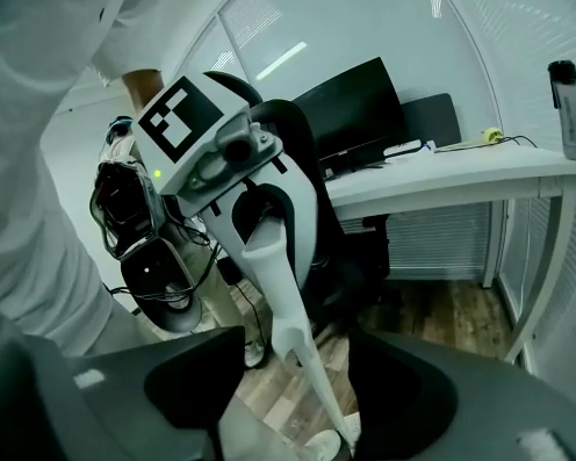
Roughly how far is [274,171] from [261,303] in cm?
141.2

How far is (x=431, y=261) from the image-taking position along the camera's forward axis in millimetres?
901

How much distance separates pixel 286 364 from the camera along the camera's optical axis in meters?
0.79

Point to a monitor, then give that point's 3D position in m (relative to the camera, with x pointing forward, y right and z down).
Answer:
[355, 112], at (0.682, 0.297, -0.531)

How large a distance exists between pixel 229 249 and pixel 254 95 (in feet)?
1.28

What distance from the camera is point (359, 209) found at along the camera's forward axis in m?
0.43

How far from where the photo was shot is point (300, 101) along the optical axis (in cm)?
79.3

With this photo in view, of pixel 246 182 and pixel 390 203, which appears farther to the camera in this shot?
pixel 390 203

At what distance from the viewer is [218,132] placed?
0.367 ft

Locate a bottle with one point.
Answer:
(567, 93)

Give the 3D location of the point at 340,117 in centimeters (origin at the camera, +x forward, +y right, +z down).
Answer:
(72.7, 24.0, -52.3)

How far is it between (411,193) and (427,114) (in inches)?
24.53

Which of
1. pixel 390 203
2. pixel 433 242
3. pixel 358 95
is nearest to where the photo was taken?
pixel 390 203

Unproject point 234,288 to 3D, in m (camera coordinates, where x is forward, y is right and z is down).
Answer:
(1.761, -0.573, 0.609)

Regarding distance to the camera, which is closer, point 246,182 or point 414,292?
point 246,182

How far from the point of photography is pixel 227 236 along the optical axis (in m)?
0.14

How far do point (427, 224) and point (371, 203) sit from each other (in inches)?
29.45

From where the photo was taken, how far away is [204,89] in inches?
4.28

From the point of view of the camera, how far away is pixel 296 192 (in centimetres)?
13.7
